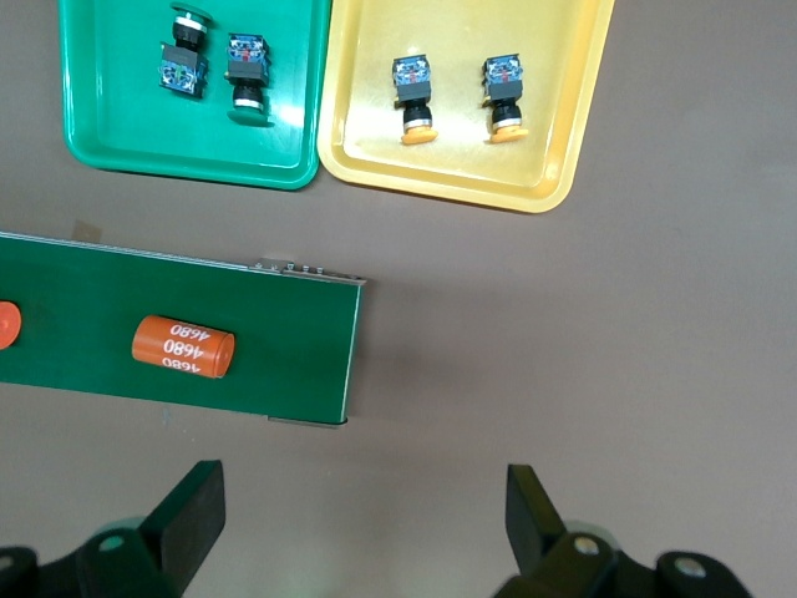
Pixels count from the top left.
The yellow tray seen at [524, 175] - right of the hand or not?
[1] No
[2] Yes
2
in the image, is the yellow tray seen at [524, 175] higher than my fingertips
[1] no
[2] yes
2
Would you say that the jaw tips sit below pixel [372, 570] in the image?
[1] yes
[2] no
2
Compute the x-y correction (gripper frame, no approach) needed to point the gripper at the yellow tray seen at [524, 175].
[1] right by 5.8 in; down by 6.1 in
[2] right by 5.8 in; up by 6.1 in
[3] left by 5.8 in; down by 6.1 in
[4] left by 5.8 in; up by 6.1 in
2
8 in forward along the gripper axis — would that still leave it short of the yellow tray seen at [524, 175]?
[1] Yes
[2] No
1
